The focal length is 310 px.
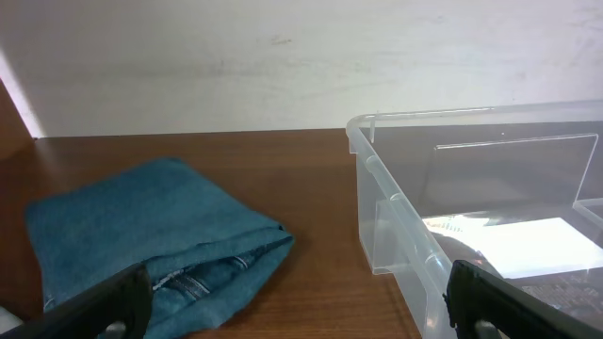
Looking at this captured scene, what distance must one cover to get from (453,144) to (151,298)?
1.053 feet

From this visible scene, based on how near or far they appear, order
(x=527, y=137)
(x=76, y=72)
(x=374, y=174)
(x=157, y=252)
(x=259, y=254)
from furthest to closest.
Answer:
(x=76, y=72)
(x=527, y=137)
(x=259, y=254)
(x=157, y=252)
(x=374, y=174)

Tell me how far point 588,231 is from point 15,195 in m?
0.762

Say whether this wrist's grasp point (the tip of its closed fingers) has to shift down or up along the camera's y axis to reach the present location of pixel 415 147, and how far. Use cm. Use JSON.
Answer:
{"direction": "up", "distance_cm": 5.8}

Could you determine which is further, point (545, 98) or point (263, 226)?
point (545, 98)

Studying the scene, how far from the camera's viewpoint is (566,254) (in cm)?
31.5

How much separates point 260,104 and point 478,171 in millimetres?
413

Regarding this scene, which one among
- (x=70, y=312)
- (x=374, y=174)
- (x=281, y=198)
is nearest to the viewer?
(x=70, y=312)

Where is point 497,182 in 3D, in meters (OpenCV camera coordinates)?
(0.227, 0.014, 0.357)

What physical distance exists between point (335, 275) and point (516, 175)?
0.800ft

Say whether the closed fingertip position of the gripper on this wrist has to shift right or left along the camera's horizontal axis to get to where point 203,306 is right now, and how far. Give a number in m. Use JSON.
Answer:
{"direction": "left", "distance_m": 0.081}

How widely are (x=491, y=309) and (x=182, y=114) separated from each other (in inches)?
25.23

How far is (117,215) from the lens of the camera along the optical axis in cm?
30.6

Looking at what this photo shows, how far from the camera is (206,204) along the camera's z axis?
0.331 meters

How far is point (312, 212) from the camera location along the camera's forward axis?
1.307 feet

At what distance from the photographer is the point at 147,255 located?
253 mm

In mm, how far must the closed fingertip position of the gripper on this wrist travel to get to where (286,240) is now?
220

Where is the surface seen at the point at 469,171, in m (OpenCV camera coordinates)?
(0.189, 0.002, 0.346)

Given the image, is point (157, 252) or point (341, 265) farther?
point (341, 265)

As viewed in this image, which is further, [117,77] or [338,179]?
[117,77]

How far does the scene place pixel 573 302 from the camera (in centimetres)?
26.9

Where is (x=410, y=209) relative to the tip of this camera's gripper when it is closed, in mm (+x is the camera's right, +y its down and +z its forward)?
(64, -10, 86)

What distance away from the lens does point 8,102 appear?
594 millimetres

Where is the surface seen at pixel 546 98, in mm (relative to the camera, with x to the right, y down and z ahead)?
(483, -143, 601)

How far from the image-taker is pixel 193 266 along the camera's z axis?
0.262m

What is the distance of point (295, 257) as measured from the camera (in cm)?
33.2

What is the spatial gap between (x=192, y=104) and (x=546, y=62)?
0.684 m
